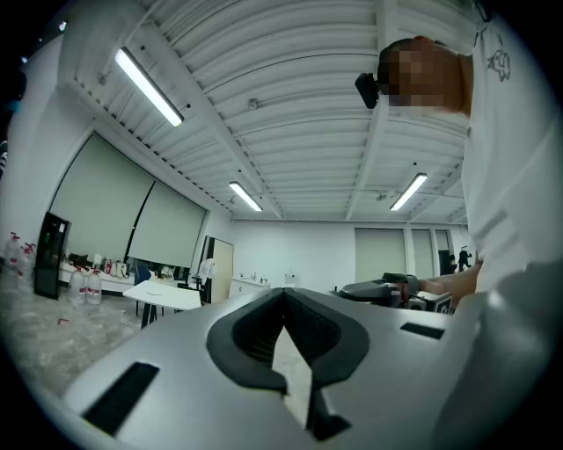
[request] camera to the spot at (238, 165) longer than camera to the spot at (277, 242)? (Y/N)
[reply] N
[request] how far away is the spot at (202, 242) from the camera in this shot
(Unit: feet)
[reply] roughly 12.4ft
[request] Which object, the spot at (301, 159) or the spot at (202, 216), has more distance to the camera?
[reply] the spot at (202, 216)
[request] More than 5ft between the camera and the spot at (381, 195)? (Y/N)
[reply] Y
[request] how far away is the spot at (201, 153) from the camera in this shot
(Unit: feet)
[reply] roughly 7.3ft
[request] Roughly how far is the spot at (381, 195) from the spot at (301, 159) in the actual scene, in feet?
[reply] roughly 5.5ft
